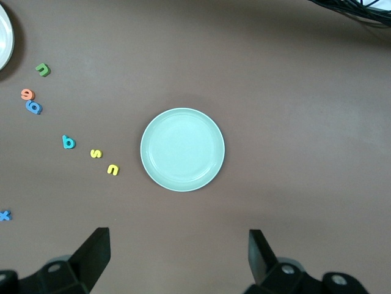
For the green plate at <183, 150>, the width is 0.200 meters.
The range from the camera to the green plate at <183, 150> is 0.578 meters.
